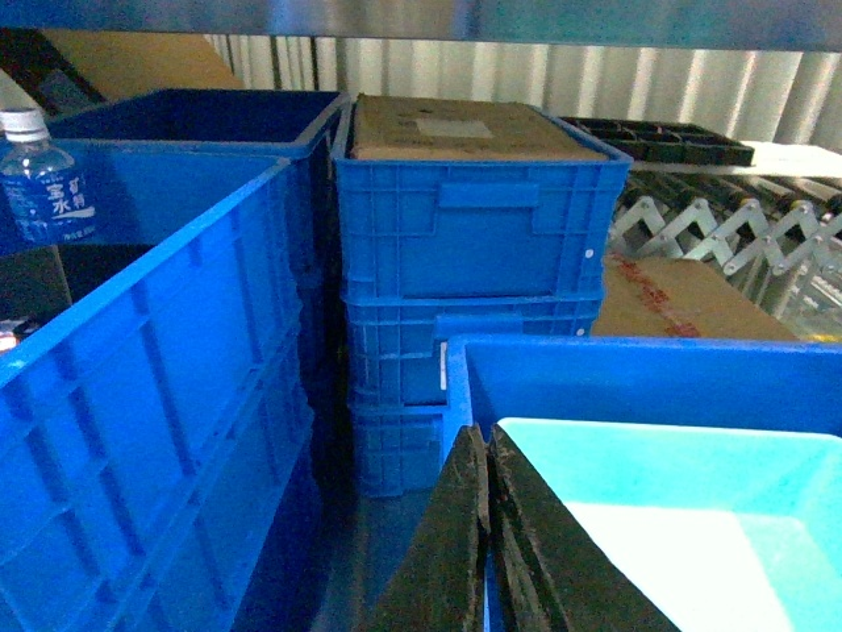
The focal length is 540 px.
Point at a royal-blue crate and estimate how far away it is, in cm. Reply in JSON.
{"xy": [434, 229], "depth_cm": 57.0}
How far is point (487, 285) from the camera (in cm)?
61.3
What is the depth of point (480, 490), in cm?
8.7
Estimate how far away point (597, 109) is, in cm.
154.0
